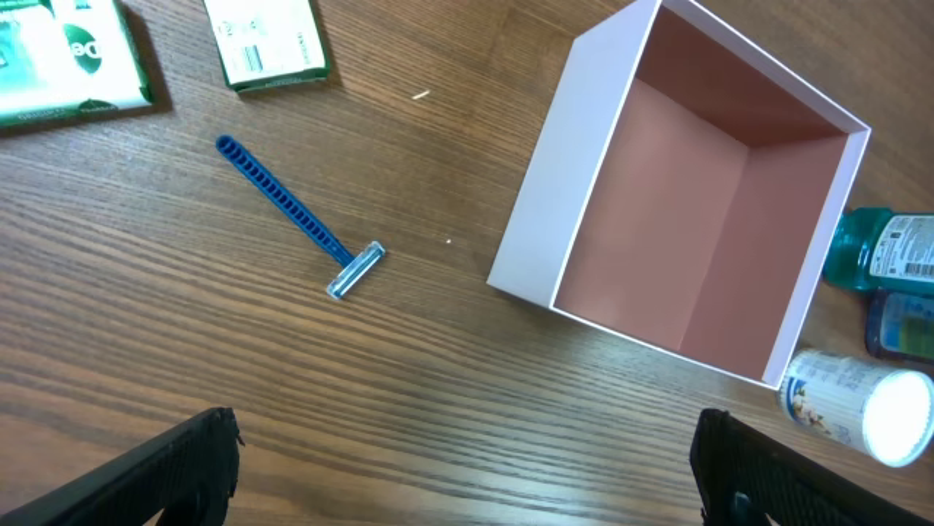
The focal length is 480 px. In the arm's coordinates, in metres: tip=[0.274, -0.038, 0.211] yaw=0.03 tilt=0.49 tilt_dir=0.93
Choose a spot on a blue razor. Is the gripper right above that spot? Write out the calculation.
Blue razor: pixel (355, 265)
Where the gripper would land: (357, 287)
Error right in the picture: about -0.002 m
Error up in the picture: about 0.015 m
Picture right, in the arm's axes = (cos(yaw), sin(yaw)) = (cos(0.03), sin(0.03)) = (1.000, 0.030)
Picture up, in the arm's axes = (-sin(yaw), cos(yaw)) = (-0.030, 1.000)
Move = error right * picture right + error up * picture up = -0.002 * (1.000, 0.030) + 0.015 * (-0.030, 1.000) = (-0.002, 0.015) m
New position = tip + move = (0.274, -0.038) + (-0.002, 0.015) = (0.272, -0.023) m
Distance to move = sqrt((-0.002)^2 + 0.015^2) = 0.015 m
Lined up (within 0.02 m)? 0.015 < 0.02, so yes
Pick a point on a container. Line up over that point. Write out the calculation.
Container: pixel (861, 402)
Where the gripper would land: (357, 287)
Error right in the picture: about 0.389 m
Error up in the picture: about -0.097 m
Picture right, in the arm's axes = (cos(yaw), sin(yaw)) = (cos(0.03), sin(0.03)) = (1.000, 0.030)
Picture up, in the arm's axes = (-sin(yaw), cos(yaw)) = (-0.030, 1.000)
Move = error right * picture right + error up * picture up = 0.389 * (1.000, 0.030) + (-0.097) * (-0.030, 1.000) = (0.392, -0.085) m
New position = tip + move = (0.274, -0.038) + (0.392, -0.085) = (0.666, -0.123) m
Distance to move = sqrt(0.392^2 + (-0.085)^2) = 0.401 m
Lined up already (within 0.02 m)? 0.401 >= 0.02, so no
